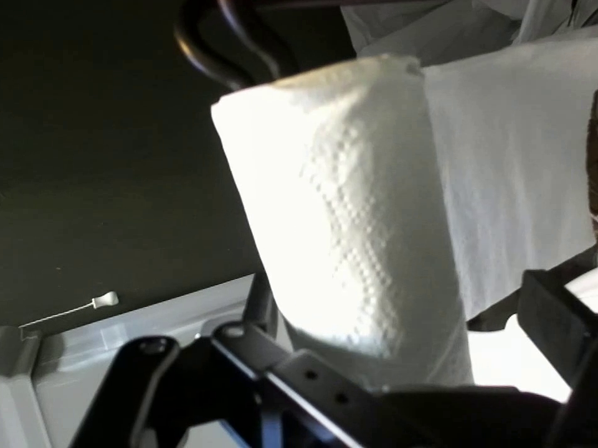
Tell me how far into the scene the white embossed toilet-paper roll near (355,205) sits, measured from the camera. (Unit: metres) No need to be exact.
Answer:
Around 0.11 metres.
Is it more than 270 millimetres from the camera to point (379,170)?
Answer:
No
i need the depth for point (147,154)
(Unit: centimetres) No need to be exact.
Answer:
56 centimetres or so.
